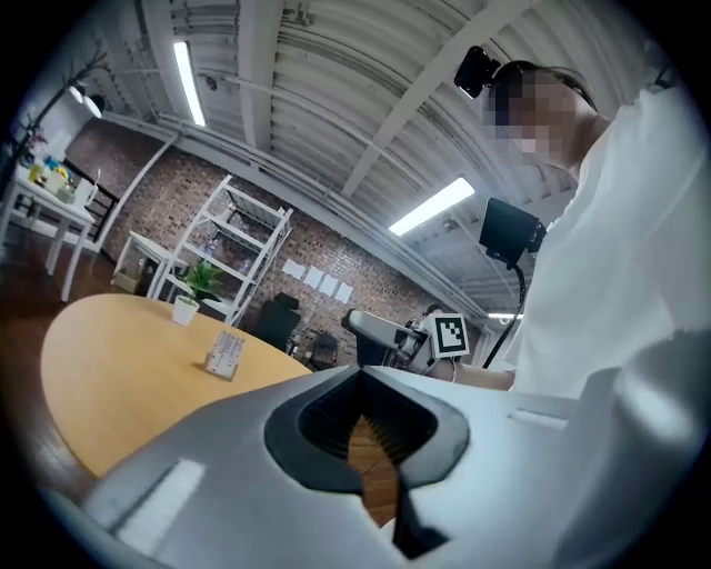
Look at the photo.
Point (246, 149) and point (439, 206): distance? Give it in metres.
around 3.212 metres
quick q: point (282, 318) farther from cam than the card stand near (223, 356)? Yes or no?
yes
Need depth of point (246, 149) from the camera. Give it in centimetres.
around 209.1 centimetres
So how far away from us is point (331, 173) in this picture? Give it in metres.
around 2.631 metres
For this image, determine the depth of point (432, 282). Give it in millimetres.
around 3899 millimetres
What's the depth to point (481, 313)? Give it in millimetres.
around 4080 millimetres
